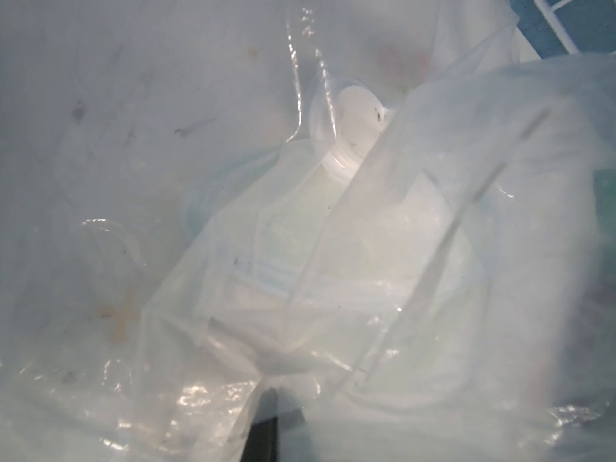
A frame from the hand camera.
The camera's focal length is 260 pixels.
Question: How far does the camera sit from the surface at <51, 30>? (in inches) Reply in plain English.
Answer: Along the camera's viewing axis, the surface at <51, 30> is 3.8 in out.

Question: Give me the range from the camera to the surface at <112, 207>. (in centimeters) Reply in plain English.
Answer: From the lens, the surface at <112, 207> is about 10.4 cm away.

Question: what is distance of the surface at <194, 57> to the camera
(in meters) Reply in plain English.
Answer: Looking through the camera, the surface at <194, 57> is about 0.122 m away.

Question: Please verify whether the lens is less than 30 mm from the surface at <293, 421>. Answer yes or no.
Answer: no

